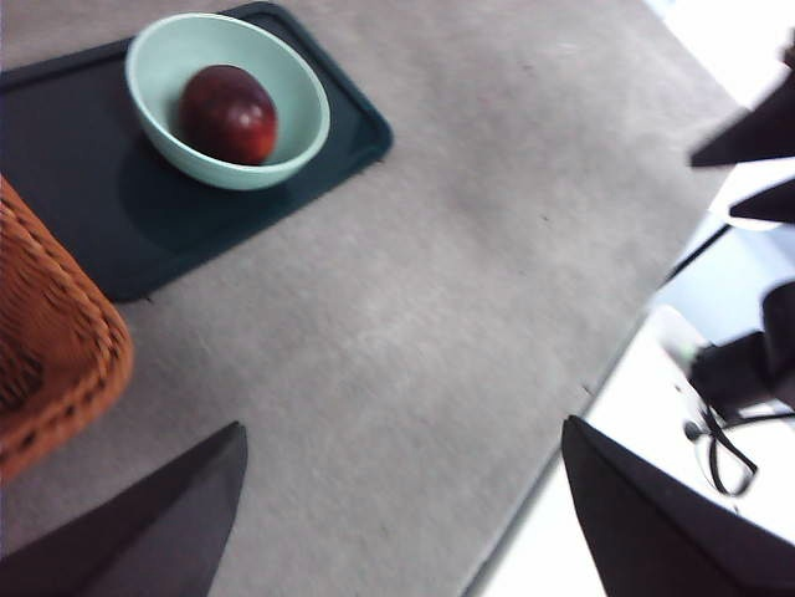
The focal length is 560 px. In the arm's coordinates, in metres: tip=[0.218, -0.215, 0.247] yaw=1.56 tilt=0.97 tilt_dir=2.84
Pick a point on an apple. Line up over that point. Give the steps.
Apple: pixel (227, 111)
Where the gripper would land: (244, 561)
Offset right in the picture ≈ -0.059 m
Offset up in the picture ≈ 0.243 m
Picture right, in the arm's axes = (cos(yaw), sin(yaw)) = (cos(1.56), sin(1.56)) = (0.011, 1.000)
Picture up, in the arm's axes = (-sin(yaw), cos(yaw)) = (-1.000, 0.011)
Move = offset right · picture right + offset up · picture up = -0.059 · (0.011, 1.000) + 0.243 · (-1.000, 0.011) = (-0.244, -0.056) m
New position = tip + move = (0.218, -0.215) + (-0.244, -0.056) = (-0.026, -0.271) m
Length of the move = √((-0.244)² + (-0.056)²) = 0.250 m
Lined up before the move (within 0.02 m)? 0.250 ≥ 0.02, so no
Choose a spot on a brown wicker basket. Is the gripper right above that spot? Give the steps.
Brown wicker basket: pixel (65, 341)
Where the gripper would land: (244, 561)
Offset right in the picture ≈ -0.105 m
Offset up in the picture ≈ 0.084 m
Picture right, in the arm's axes = (cos(yaw), sin(yaw)) = (cos(1.56), sin(1.56)) = (0.011, 1.000)
Picture up, in the arm's axes = (-sin(yaw), cos(yaw)) = (-1.000, 0.011)
Move = offset right · picture right + offset up · picture up = -0.105 · (0.011, 1.000) + 0.084 · (-1.000, 0.011) = (-0.085, -0.104) m
New position = tip + move = (0.218, -0.215) + (-0.085, -0.104) = (0.133, -0.319) m
Length of the move = √((-0.085)² + (-0.104)²) = 0.134 m
Lined up (within 0.02 m)? 0.134 ≥ 0.02, so no
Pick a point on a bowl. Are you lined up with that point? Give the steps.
Bowl: pixel (180, 44)
Where the gripper would land: (244, 561)
Offset right in the picture ≈ -0.096 m
Offset up in the picture ≈ 0.299 m
Picture right, in the arm's axes = (cos(yaw), sin(yaw)) = (cos(1.56), sin(1.56)) = (0.011, 1.000)
Picture up, in the arm's axes = (-sin(yaw), cos(yaw)) = (-1.000, 0.011)
Move = offset right · picture right + offset up · picture up = -0.096 · (0.011, 1.000) + 0.299 · (-1.000, 0.011) = (-0.300, -0.093) m
New position = tip + move = (0.218, -0.215) + (-0.300, -0.093) = (-0.082, -0.308) m
Length of the move = √((-0.300)² + (-0.093)²) = 0.314 m
Lined up (within 0.02 m)? 0.314 ≥ 0.02, so no
